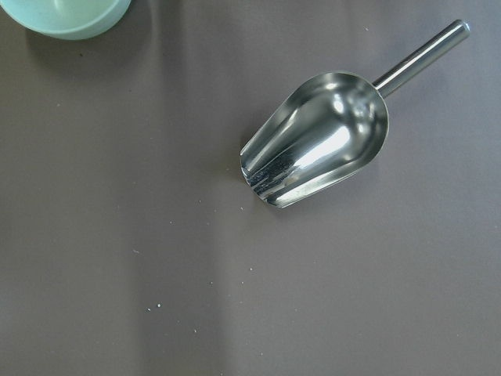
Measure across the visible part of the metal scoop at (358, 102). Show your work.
Physical size ≈ 23.8 cm
Endpoints: (255, 192), (455, 20)
Size in pixels = √((455 - 255)² + (192 - 20)²) = 264 px
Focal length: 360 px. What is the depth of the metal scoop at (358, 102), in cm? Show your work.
Distance = focal length × physical size / size in pixels = 360 × 23.8 / 264 = 32.5 cm
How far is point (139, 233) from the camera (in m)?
0.375
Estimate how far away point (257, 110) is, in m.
0.374
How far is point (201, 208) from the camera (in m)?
0.374
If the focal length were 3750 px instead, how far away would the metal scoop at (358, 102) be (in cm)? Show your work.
Distance = focal length × physical size / size in pixels = 3750 × 23.8 / 264 = 338.1 cm
